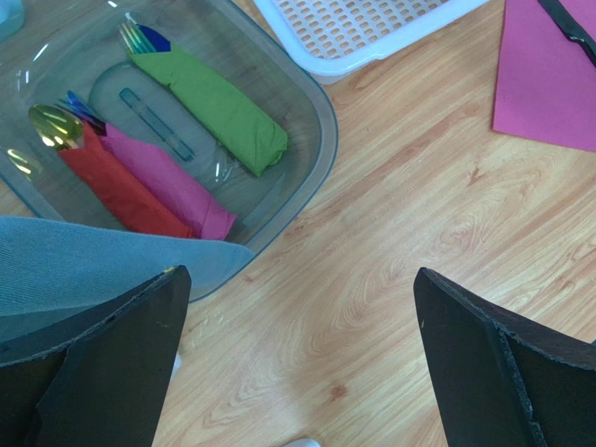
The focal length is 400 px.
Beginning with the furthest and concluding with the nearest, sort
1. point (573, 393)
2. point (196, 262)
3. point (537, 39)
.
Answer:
point (537, 39)
point (196, 262)
point (573, 393)

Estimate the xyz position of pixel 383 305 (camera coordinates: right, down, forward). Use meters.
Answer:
(0.086, 0.083, 0.405)

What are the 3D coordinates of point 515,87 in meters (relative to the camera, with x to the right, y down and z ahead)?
(0.238, -0.149, 0.436)

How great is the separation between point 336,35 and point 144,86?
215 mm

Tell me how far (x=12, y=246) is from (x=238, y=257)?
0.552 feet

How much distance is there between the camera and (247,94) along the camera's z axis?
17.29 inches

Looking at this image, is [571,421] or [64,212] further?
[64,212]

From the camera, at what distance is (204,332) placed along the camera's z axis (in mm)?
402

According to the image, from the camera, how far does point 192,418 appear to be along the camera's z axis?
390 millimetres

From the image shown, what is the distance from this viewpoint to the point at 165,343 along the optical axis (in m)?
0.12

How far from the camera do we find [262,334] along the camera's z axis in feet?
1.32

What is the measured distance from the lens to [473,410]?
9.7 centimetres

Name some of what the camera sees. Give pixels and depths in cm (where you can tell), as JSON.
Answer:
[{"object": "clear bin", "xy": [311, 112]}, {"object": "black knife", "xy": [591, 51], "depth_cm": 44.1}, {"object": "magenta paper napkin", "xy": [554, 103], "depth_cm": 43.5}, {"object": "blue cloth", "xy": [13, 270], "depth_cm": 12.1}]

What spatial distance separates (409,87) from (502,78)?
4.06 inches

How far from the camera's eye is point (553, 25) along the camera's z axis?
44.9 cm

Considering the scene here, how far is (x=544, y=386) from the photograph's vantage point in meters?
0.07

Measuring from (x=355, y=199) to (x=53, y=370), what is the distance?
1.218 ft

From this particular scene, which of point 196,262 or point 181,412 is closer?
point 196,262
